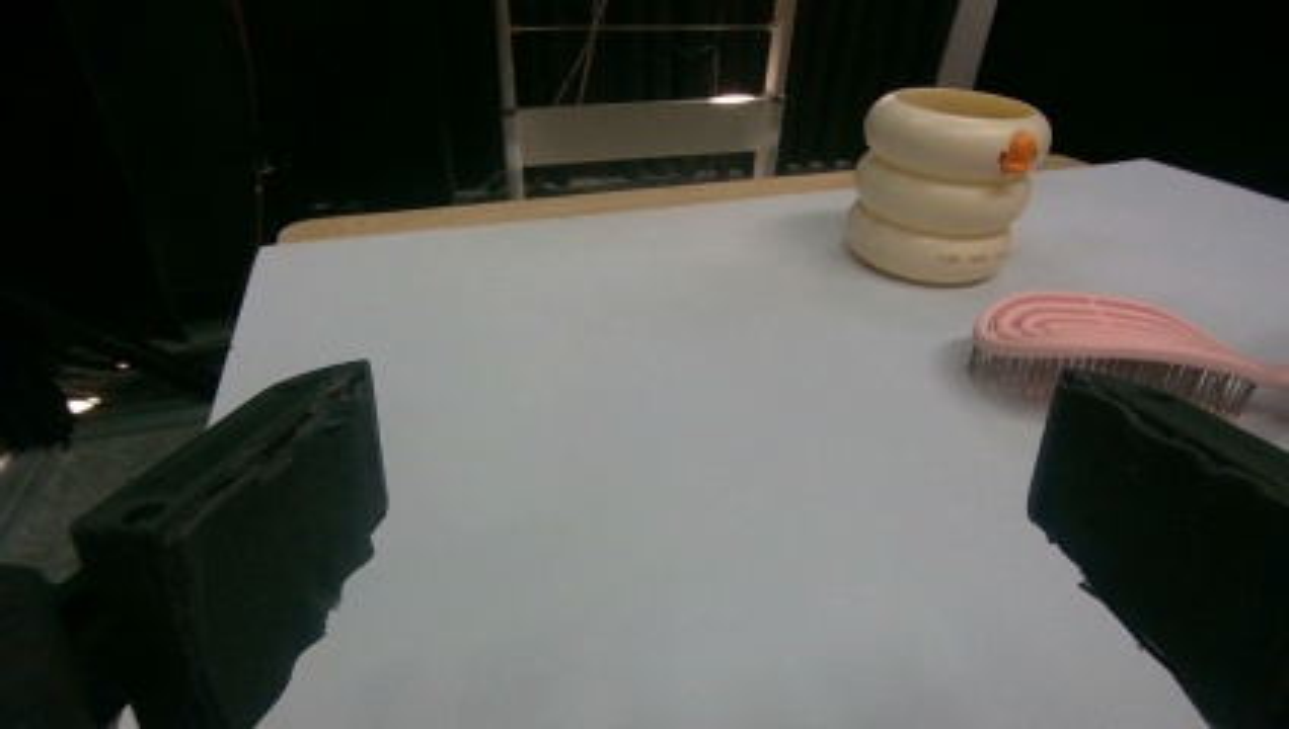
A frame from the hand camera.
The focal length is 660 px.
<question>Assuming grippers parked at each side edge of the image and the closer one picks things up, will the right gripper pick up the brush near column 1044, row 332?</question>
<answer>yes</answer>
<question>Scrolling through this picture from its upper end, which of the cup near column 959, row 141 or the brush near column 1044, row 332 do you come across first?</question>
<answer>the cup</answer>
